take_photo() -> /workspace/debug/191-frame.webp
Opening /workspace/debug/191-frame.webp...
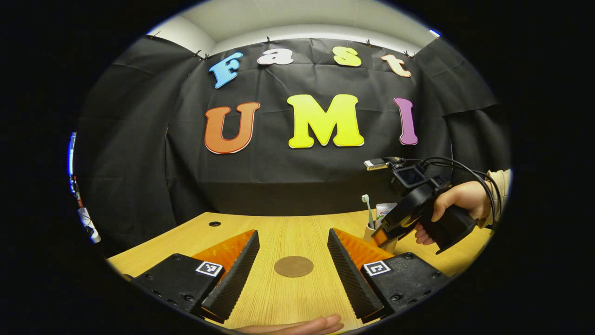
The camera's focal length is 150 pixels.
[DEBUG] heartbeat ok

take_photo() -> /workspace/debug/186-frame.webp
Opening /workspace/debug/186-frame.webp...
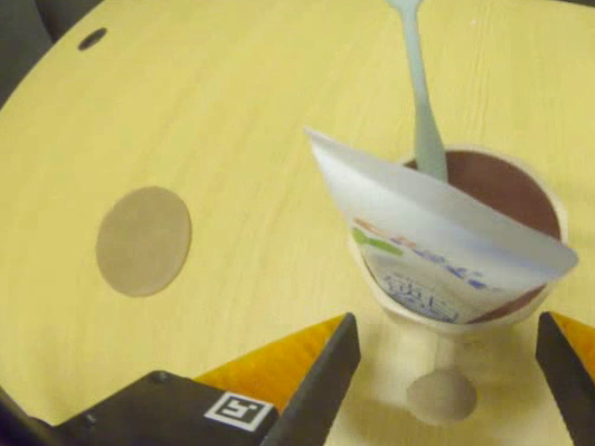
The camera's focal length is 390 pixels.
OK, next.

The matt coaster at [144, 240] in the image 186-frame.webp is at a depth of 26 cm.
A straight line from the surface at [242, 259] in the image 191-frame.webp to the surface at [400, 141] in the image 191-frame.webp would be 79 cm long.
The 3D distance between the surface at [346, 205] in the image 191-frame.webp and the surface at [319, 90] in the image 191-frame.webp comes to 63 cm.
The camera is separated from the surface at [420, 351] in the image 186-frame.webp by 19 cm.
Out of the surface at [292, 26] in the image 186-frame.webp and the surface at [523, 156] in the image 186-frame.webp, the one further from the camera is the surface at [292, 26] in the image 186-frame.webp.
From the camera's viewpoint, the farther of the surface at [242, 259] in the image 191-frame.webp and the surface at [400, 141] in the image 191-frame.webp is the surface at [400, 141] in the image 191-frame.webp.
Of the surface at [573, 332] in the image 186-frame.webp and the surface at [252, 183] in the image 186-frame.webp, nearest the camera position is the surface at [573, 332] in the image 186-frame.webp.
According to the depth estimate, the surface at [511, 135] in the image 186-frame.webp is 22 cm from the camera.
